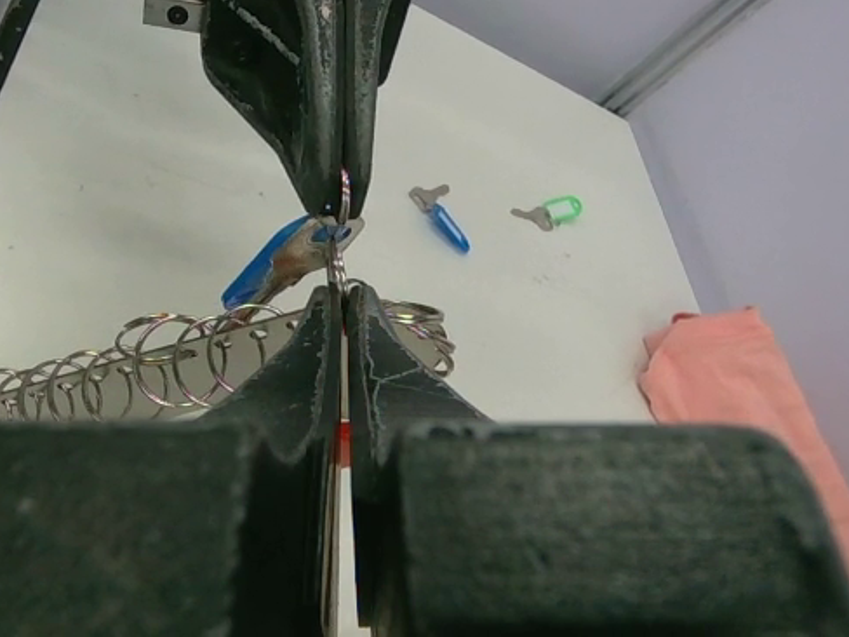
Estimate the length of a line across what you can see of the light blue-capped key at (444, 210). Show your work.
True size ≈ 5.6 cm
Edges: (427, 190), (469, 241)
Apparent size = sqrt((469 - 427)^2 + (241 - 190)^2) = 66 px
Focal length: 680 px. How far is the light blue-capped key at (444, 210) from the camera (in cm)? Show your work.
Distance = focal length * true size / apparent size = 680 * 5.6 / 66 = 57.7 cm
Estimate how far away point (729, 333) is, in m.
0.588
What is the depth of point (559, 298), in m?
0.599
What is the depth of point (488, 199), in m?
0.624
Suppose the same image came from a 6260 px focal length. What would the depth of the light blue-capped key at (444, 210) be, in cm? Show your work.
Distance = focal length * true size / apparent size = 6260 * 5.6 / 66 = 531.2 cm
